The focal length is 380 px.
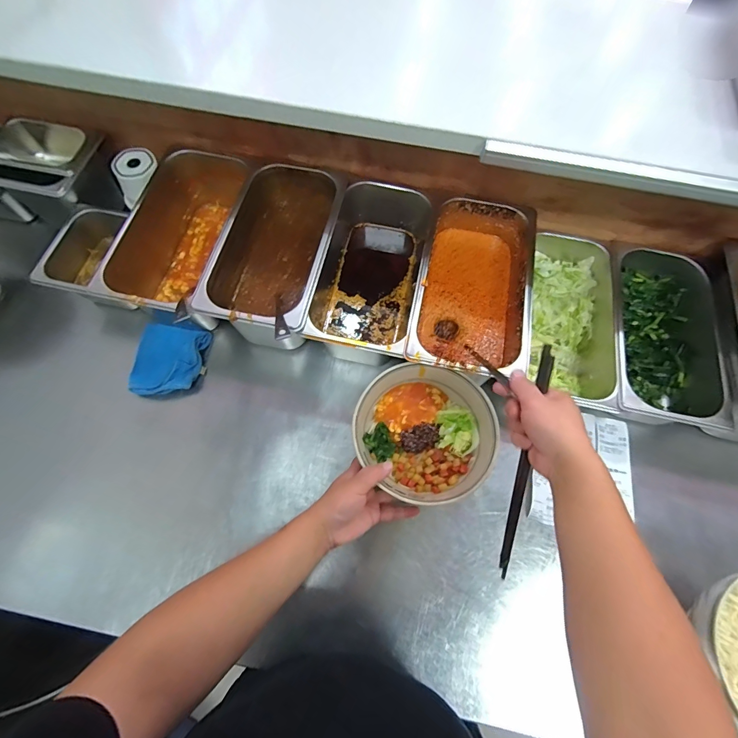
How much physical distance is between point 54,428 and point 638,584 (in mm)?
1051

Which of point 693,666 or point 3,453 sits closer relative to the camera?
point 693,666

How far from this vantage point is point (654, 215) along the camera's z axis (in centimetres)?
62.0

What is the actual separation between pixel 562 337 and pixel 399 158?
1.392 ft

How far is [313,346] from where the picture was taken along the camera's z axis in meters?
0.718

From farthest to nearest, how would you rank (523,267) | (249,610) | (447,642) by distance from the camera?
(523,267) → (447,642) → (249,610)

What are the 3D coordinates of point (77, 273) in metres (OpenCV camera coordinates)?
(-0.528, -0.173, 0.692)

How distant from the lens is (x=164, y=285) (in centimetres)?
69.2

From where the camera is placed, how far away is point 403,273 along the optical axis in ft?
2.296

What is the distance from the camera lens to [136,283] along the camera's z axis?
2.104 feet

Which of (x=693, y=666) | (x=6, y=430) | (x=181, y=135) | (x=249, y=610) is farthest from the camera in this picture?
(x=6, y=430)

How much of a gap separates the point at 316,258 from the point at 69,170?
1.497 ft

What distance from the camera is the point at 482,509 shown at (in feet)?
1.968

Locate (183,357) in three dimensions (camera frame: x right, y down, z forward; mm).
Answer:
(-318, -20, 654)

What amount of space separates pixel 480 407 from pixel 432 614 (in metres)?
0.309

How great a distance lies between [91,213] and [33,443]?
516 millimetres

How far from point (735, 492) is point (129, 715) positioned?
886mm

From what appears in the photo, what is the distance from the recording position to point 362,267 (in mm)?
700

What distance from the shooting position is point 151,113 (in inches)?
24.85

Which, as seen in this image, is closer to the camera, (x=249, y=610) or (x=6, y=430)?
(x=249, y=610)

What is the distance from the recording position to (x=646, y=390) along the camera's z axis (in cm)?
67.1

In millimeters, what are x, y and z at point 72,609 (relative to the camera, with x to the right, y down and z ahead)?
(-447, 363, 574)

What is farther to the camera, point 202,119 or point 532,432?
point 202,119
